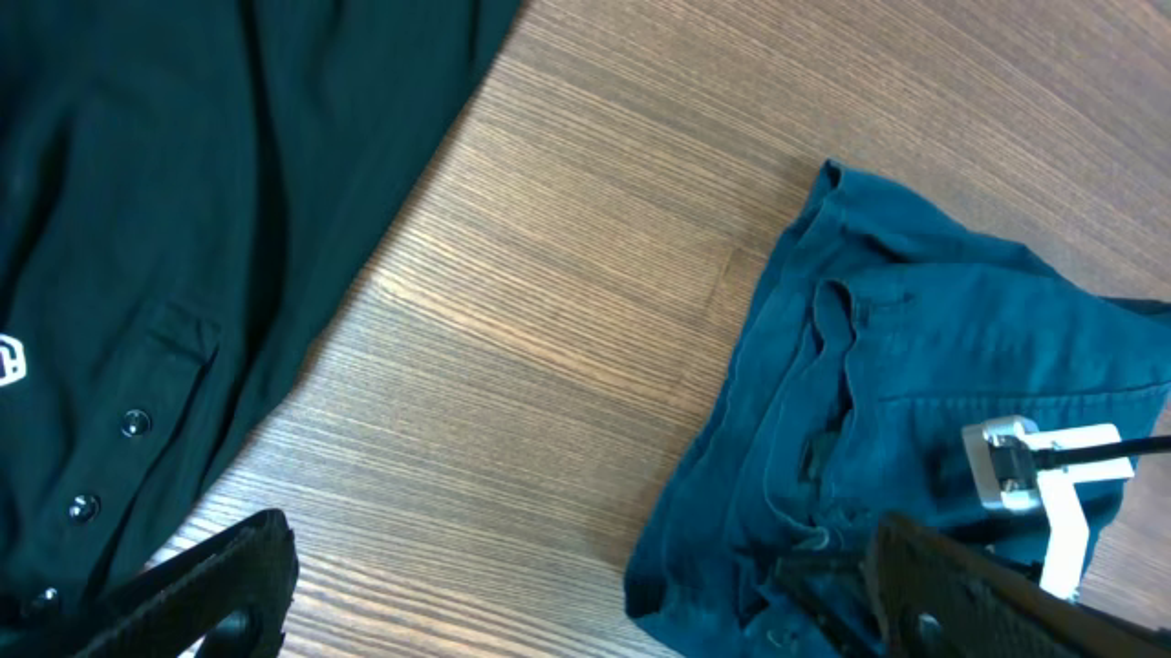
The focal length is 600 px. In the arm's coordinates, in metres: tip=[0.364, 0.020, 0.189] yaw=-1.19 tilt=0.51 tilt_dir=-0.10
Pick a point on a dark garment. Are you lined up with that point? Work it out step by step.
Dark garment: pixel (921, 331)
Spot straight below the gripper: (481, 397)
Offset right in the image ≈ 0.227 m
Offset up in the image ≈ 0.033 m
Image right, in the arm's axes = (cos(yaw), sin(yaw)) = (cos(-1.19), sin(-1.19)) = (0.372, -0.928)
Image up, in the arm's axes = (-sin(yaw), cos(yaw)) = (0.928, 0.372)
Move = offset right * image right + offset up * image up = 0.227 * (0.372, -0.928) + 0.033 * (0.928, 0.372) = (0.115, -0.198) m
Goal = tip + move = (0.364, 0.020) + (0.115, -0.198) = (0.479, -0.178) m
Length of the move = sqrt(0.115^2 + (-0.198)^2) = 0.229 m
Lined up (within 0.02 m)? 0.229 >= 0.02, so no
